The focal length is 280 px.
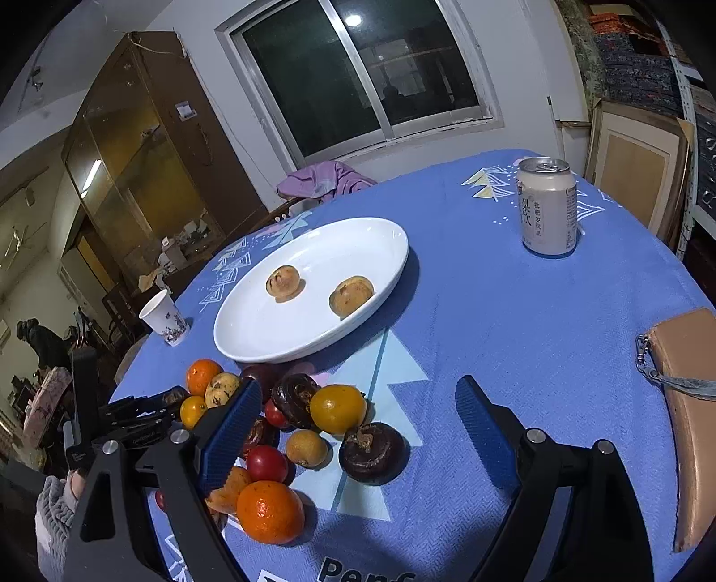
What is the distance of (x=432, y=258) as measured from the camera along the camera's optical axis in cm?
30.4

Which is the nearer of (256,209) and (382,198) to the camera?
(382,198)

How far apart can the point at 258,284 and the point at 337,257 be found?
0.125 metres

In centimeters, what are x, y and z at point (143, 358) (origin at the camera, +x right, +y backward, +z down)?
(-42.7, -41.3, 10.6)

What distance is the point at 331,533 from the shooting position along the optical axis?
126 millimetres

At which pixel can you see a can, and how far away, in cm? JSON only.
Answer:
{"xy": [547, 205], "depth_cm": 19.4}

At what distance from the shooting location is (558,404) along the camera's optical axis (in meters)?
0.132

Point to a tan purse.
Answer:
(689, 403)

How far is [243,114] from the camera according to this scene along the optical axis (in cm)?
113.2

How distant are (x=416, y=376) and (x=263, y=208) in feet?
5.114

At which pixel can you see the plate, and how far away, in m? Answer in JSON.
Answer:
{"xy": [250, 331], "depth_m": 0.318}

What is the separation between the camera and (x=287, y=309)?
32.6 cm

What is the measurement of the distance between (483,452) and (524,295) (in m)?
0.177

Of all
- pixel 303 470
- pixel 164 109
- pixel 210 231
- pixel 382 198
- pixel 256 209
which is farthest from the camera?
pixel 256 209

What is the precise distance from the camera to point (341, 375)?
0.227 m

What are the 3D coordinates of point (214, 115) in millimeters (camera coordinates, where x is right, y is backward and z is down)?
(-805, -1092, -1048)

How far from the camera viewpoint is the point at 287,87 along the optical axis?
1.142 metres

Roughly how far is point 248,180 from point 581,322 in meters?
1.635

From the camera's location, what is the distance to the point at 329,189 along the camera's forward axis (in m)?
1.072

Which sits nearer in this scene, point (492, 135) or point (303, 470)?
point (303, 470)
